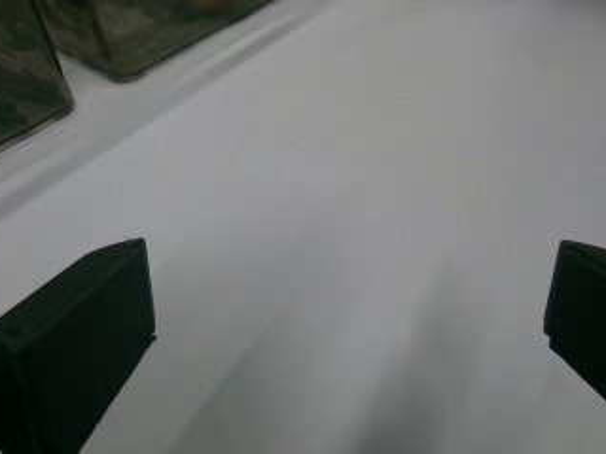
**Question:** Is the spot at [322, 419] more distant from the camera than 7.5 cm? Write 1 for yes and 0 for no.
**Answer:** 1

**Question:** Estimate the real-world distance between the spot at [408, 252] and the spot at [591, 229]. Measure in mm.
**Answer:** Approximately 83 mm

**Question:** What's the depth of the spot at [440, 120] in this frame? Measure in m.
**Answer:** Approximately 0.208 m

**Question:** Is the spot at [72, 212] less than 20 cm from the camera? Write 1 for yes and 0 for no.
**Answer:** 1

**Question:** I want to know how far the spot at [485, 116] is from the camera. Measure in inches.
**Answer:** Approximately 8.4 in

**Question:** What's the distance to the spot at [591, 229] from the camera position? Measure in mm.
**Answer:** Approximately 169 mm

